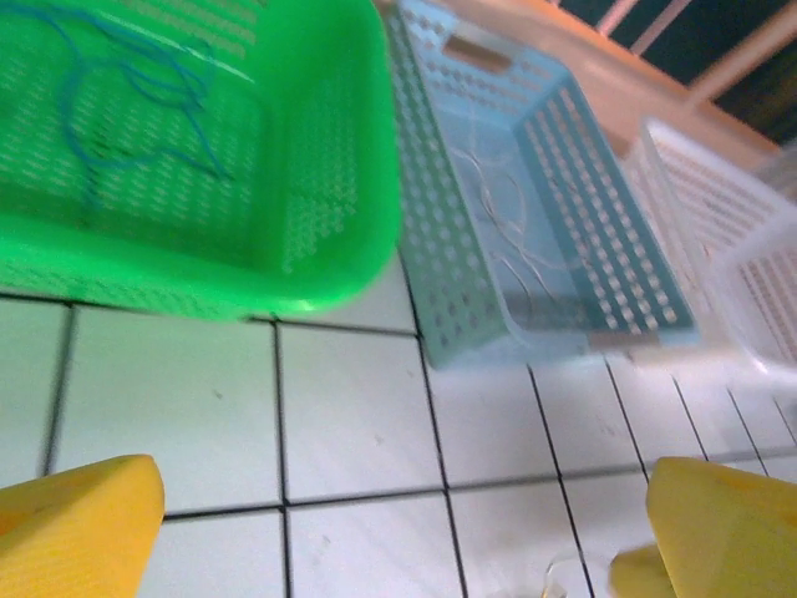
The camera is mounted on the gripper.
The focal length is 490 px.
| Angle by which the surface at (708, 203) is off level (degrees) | 81° |
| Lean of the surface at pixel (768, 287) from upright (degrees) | 11° |
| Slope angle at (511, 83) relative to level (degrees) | 83° |
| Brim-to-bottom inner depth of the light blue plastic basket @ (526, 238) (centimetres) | 8 cm |
